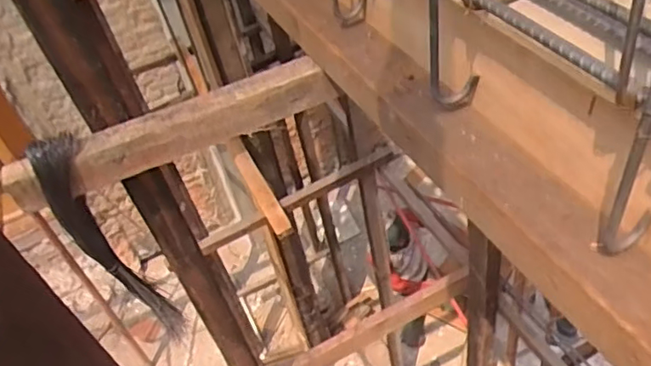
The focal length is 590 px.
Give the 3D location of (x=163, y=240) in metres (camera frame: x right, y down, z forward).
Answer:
(-0.261, 0.093, 0.946)

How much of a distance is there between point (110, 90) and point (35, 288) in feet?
2.184

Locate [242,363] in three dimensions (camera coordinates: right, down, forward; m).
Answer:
(-0.175, 0.381, 1.238)

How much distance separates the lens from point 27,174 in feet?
2.394

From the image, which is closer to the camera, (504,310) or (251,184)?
(504,310)

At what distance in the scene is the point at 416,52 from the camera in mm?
688

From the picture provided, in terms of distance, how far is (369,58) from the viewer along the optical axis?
2.320 ft

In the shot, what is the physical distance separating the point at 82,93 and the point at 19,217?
2144mm

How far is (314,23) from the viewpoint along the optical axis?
0.776 m

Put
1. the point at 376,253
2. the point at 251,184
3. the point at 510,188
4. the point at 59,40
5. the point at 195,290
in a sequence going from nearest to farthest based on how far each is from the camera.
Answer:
the point at 510,188, the point at 59,40, the point at 195,290, the point at 251,184, the point at 376,253

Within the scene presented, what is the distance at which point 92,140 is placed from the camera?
2.449 feet

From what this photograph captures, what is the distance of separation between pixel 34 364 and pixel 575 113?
1.466 feet

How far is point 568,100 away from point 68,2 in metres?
0.565

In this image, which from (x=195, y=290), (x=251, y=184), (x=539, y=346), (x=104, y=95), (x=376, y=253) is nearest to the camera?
(x=104, y=95)

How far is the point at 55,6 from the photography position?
26.11 inches

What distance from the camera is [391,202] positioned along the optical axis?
2.840 meters

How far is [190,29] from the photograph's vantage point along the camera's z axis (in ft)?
6.171

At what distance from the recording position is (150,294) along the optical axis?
3.056 feet

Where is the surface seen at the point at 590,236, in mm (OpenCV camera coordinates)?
(216, 43, 477)

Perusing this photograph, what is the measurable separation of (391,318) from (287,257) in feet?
4.470

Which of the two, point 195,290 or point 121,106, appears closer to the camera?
point 121,106

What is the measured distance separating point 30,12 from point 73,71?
0.287ft

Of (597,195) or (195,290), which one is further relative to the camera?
(195,290)
